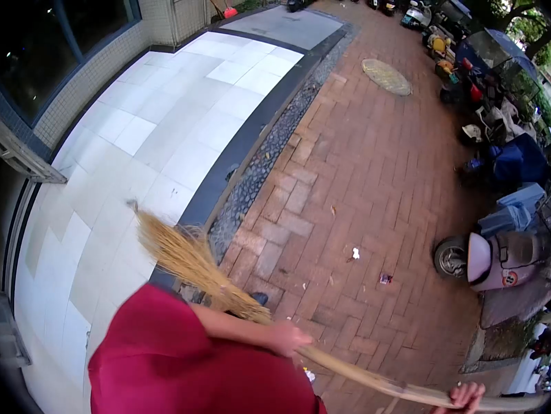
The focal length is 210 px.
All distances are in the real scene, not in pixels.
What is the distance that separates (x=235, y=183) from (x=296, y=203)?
0.408 metres

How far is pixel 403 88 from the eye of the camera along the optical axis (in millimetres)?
1918

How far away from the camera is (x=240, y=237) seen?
1.257 meters

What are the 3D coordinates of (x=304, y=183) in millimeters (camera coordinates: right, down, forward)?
(188, -156, 1387)

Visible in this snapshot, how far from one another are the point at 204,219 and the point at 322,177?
820mm

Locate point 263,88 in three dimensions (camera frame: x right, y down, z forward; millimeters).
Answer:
(-98, -898, 1440)

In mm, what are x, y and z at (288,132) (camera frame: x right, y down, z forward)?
(93, -565, 1545)

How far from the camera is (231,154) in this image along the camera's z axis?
125.9cm

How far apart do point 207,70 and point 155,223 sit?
50.91 inches

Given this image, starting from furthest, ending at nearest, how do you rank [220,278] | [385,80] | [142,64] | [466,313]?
[385,80] → [142,64] → [466,313] → [220,278]

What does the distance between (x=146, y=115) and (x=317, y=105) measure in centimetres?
137.6

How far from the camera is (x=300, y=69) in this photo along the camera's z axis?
5.375ft

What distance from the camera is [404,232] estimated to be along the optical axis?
1382 millimetres

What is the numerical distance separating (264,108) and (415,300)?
1.813m

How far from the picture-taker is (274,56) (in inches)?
63.77

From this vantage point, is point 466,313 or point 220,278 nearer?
point 220,278

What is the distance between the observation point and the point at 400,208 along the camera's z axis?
4.674 feet

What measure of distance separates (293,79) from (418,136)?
4.359ft

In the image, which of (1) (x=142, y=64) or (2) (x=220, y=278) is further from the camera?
(1) (x=142, y=64)

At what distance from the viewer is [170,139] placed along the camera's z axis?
1.231m

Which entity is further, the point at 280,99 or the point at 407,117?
the point at 407,117

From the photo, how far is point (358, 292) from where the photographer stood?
1.228 m

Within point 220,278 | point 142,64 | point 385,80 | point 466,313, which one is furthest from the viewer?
point 385,80
